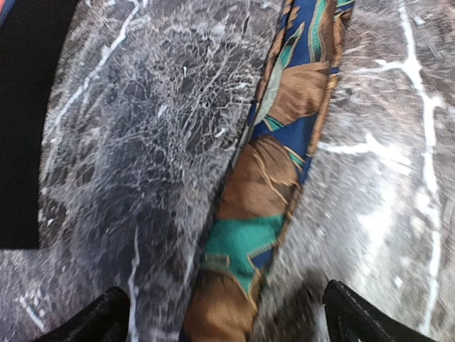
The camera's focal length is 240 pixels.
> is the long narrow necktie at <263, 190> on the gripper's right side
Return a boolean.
true
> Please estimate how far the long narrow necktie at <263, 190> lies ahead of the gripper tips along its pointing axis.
around 29 millimeters
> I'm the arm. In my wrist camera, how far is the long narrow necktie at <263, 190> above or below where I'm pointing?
up: 37 millimeters
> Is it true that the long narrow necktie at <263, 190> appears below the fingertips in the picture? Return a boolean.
false
